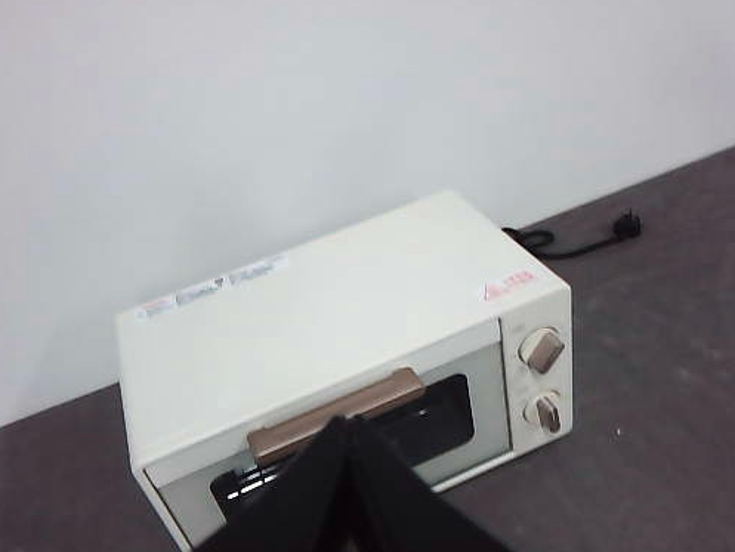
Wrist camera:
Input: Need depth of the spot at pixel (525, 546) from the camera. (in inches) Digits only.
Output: 22.9
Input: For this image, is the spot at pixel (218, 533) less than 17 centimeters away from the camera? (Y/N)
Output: Y
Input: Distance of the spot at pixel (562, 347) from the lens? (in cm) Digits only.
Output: 54.1
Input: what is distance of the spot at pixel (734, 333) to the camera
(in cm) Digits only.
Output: 73.7
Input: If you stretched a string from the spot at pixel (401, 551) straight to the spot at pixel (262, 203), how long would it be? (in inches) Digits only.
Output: 30.3
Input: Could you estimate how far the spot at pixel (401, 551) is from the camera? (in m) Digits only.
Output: 0.080
